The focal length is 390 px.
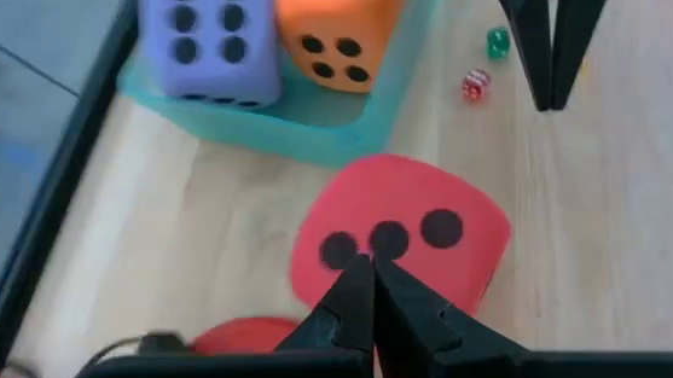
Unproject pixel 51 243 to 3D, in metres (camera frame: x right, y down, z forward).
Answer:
(-0.232, 0.044, 0.312)

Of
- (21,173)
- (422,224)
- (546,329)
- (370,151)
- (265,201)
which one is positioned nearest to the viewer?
(422,224)

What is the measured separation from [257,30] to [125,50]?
8.30 inches

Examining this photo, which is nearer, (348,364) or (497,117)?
(348,364)

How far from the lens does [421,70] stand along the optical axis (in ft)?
0.92

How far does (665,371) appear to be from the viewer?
35 mm

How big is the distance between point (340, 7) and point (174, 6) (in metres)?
0.11

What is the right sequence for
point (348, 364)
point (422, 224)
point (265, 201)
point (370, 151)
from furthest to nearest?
1. point (265, 201)
2. point (370, 151)
3. point (422, 224)
4. point (348, 364)

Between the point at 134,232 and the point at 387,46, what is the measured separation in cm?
22.7

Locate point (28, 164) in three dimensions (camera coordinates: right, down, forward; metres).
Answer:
(-1.311, -0.102, 1.643)

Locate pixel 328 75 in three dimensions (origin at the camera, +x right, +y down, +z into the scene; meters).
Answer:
(-0.006, -0.079, 0.274)

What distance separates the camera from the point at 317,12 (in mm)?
223

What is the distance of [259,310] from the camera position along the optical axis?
242 mm

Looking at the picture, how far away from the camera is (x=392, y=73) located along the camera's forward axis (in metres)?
0.25

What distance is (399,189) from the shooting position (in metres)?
0.16

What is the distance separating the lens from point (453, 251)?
147 mm

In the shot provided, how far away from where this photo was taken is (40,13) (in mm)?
2146

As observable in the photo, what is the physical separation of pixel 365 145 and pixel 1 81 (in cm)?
246.7

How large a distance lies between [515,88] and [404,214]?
0.15m

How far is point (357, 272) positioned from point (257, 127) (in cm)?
16.9

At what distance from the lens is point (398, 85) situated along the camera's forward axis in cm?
26.2

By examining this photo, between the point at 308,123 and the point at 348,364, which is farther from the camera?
the point at 308,123

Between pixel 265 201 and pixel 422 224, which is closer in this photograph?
pixel 422 224
